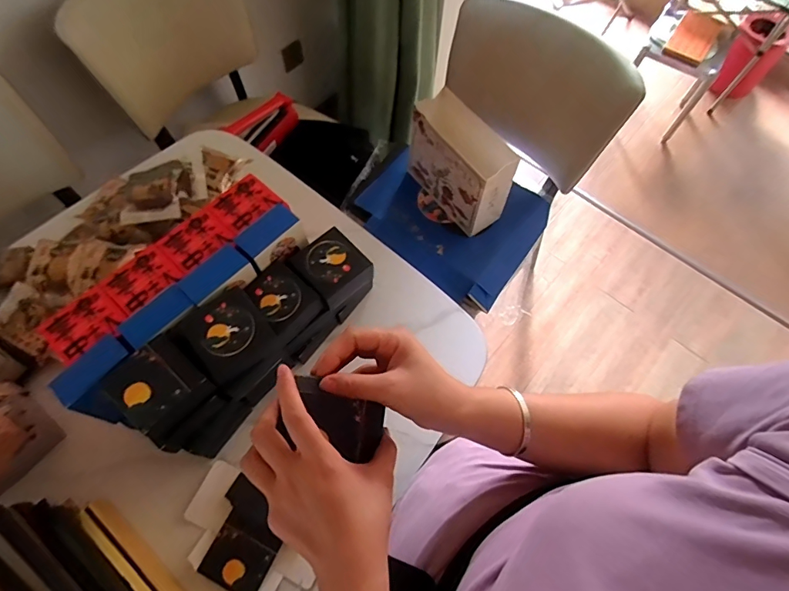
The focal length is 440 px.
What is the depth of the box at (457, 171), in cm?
106.4
